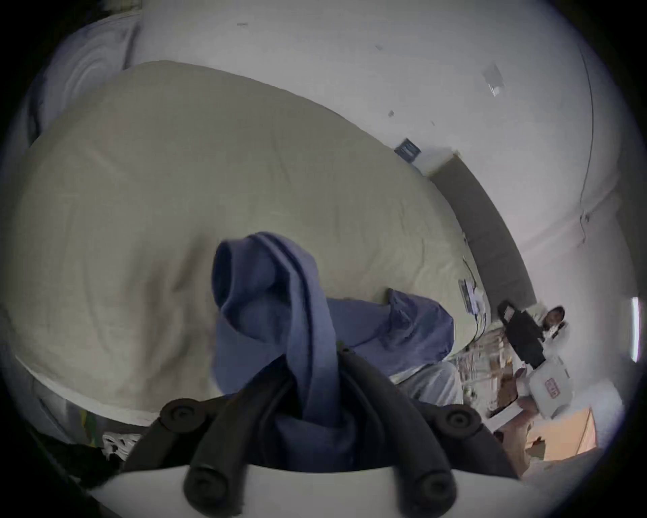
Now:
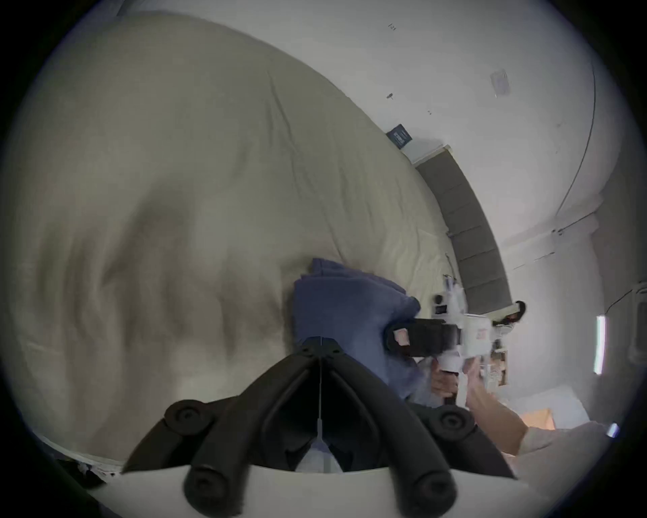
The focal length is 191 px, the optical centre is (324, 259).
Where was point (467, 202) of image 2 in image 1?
[481, 205]
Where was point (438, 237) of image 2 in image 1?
[453, 245]
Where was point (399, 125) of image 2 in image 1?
[406, 140]
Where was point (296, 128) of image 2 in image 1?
[287, 175]
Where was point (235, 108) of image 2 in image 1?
[236, 170]
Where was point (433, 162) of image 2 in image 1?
[444, 170]
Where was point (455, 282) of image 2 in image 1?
[475, 286]
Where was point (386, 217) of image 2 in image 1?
[379, 235]
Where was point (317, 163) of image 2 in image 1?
[306, 201]
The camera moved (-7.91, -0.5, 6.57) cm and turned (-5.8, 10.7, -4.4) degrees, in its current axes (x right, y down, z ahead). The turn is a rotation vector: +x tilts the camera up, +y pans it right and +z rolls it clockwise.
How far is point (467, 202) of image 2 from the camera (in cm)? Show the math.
In image 1: (481, 205)
Lens distortion: too large to triangulate
Depth by eye ~ 93.5 cm
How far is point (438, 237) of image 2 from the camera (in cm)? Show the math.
In image 1: (453, 245)
Lens distortion: too large to triangulate
Depth by eye ~ 80.4 cm
